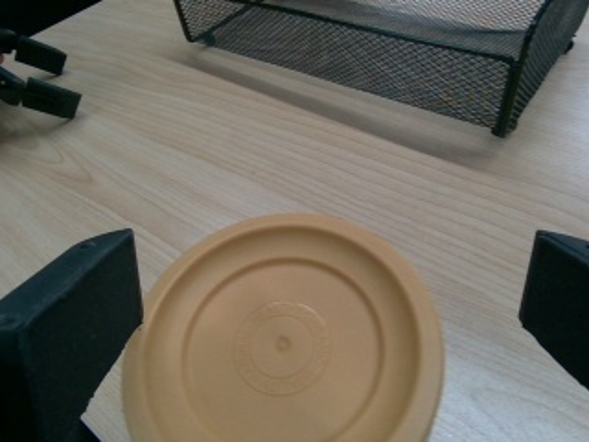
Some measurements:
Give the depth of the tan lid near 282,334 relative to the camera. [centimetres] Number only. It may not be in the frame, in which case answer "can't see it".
10.7
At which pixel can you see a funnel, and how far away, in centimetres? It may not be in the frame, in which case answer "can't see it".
can't see it
